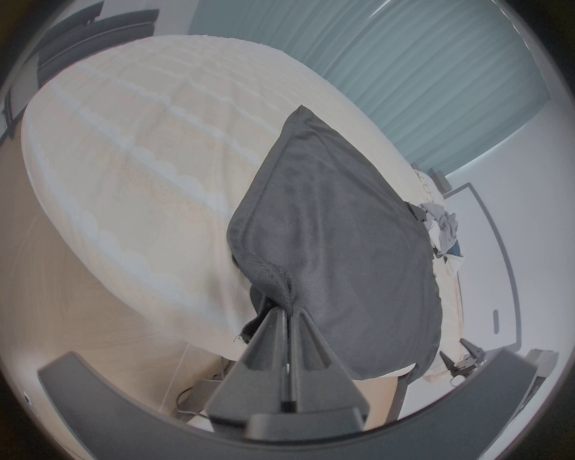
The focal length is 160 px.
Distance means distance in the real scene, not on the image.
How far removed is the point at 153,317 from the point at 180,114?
8.10 inches

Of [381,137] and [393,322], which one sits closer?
[393,322]

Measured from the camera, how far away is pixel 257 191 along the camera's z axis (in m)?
0.145

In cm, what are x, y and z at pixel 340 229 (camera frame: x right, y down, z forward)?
(6.7, 0.0, 18.4)

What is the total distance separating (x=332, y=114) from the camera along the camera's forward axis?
1.297ft

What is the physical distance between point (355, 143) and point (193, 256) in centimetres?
46.6

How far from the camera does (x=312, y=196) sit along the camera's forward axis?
180mm

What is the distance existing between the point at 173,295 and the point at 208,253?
3.9 centimetres

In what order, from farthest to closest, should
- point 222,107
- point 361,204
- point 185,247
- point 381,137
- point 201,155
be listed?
point 381,137 > point 361,204 > point 222,107 > point 201,155 > point 185,247

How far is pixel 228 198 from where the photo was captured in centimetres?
13.1

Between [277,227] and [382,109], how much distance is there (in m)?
1.689

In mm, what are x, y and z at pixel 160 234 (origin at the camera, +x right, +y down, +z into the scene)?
(-91, 4, 93)

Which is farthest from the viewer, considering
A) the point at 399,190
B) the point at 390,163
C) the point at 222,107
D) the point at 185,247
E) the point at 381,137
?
the point at 381,137

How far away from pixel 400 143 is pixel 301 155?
1702 millimetres

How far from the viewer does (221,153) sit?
0.144m

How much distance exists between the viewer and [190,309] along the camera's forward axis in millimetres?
90

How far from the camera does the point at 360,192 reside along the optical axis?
9.86 inches

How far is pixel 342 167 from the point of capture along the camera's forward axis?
25.0 cm

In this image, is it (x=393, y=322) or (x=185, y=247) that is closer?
(x=185, y=247)

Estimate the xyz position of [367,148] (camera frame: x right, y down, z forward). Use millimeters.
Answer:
(261, -260, 431)

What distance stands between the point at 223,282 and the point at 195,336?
0.047 meters

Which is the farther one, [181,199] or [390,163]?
[390,163]

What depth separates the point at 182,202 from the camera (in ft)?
0.356
